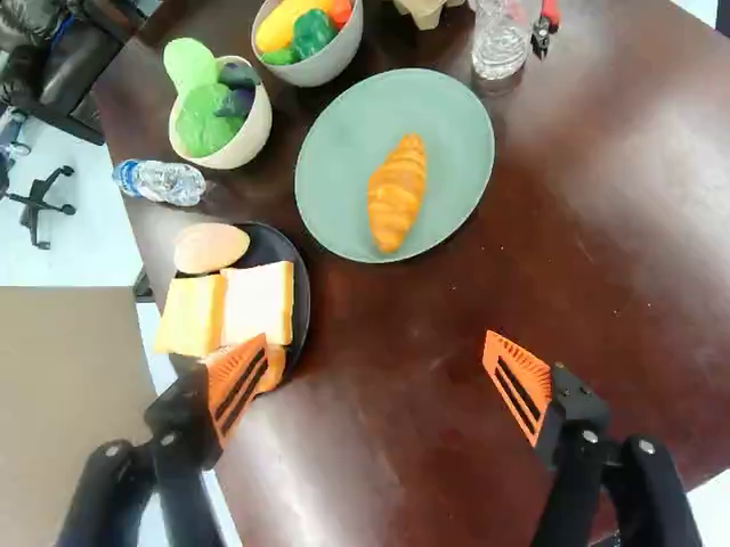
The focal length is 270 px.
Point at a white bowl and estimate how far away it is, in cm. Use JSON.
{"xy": [246, 143], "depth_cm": 38.4}
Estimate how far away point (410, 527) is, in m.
0.28
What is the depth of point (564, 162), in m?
0.29
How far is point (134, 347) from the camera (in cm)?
60.5
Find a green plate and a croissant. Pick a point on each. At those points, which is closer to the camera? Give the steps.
Green plate: pixel (363, 124), depth ≈ 37.0 cm
Croissant: pixel (396, 185), depth ≈ 29.9 cm
Comparison: 29.9 < 37.0
Closer to the camera: croissant
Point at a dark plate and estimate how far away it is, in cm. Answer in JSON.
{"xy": [269, 245], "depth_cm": 38.5}
